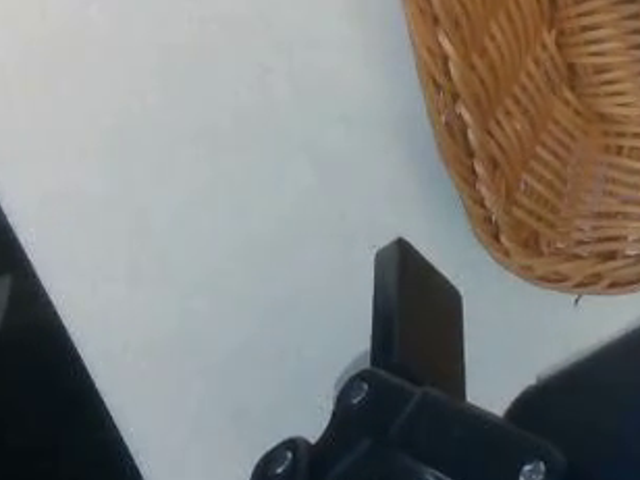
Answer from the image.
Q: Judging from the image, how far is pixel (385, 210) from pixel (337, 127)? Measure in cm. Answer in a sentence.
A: The segment joining pixel (385, 210) and pixel (337, 127) has a length of 3.8 centimeters.
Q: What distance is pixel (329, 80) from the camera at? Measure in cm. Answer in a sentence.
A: The estimated depth of pixel (329, 80) from the camera is 46.0 centimeters.
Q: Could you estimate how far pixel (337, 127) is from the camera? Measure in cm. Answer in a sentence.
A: The range from the camera to pixel (337, 127) is 47.1 centimeters.
